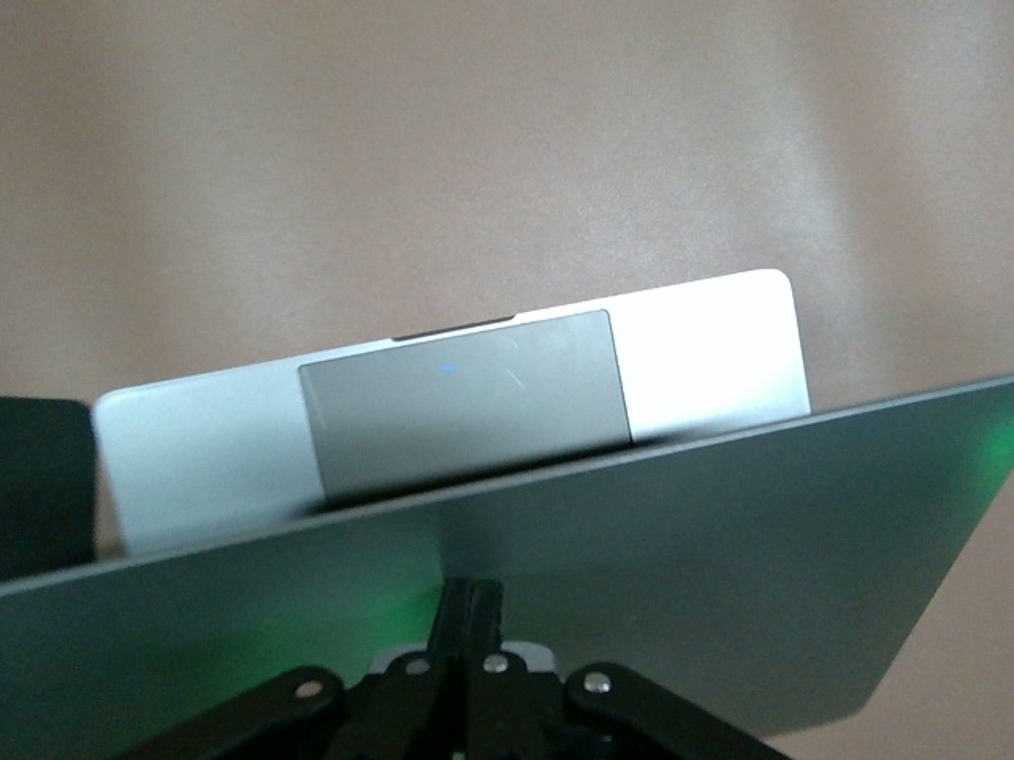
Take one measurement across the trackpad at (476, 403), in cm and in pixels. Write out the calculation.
Actual size ~ 13.5 cm
Edges: (312, 435), (618, 376)
Size in pixels = sqrt((618 - 312)**2 + (435 - 376)**2) = 312 px
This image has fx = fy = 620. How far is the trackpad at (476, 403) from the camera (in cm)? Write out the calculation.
Distance = focal length * actual size / size in pixels = 620 * 13.5 / 312 = 26.8 cm
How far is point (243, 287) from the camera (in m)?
0.263
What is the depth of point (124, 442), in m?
0.255
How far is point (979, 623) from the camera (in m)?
0.296
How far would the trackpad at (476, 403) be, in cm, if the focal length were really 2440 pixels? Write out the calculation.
Distance = focal length * actual size / size in pixels = 2440 * 13.5 / 312 = 105.6 cm
